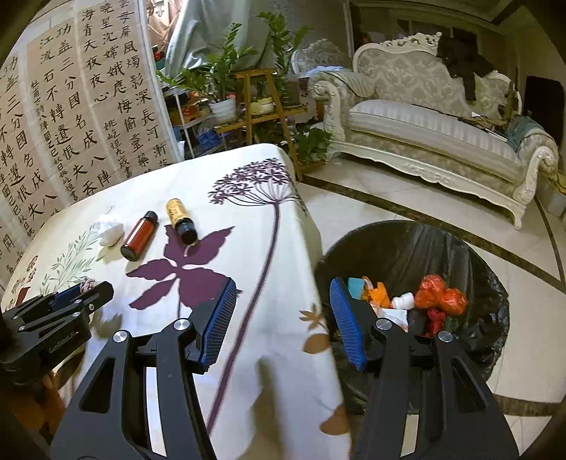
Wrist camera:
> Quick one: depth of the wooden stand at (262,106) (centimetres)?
From the lens, the wooden stand at (262,106) is about 108.1 centimetres away.
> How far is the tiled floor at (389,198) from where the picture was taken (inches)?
In camera coordinates, the tiled floor at (389,198) has a depth of 48.0 inches.
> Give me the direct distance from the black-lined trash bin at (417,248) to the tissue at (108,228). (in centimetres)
A straight line from the black-lined trash bin at (417,248) to the tissue at (108,228) would be 43.6 centimetres long.
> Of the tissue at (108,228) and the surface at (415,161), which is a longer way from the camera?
Between the tissue at (108,228) and the surface at (415,161), the object deeper in the scene is the surface at (415,161).
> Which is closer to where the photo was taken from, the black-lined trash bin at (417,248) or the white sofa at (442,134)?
When the black-lined trash bin at (417,248) and the white sofa at (442,134) are compared by distance to the camera, the closer is the black-lined trash bin.
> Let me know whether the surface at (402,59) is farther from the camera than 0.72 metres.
Yes.
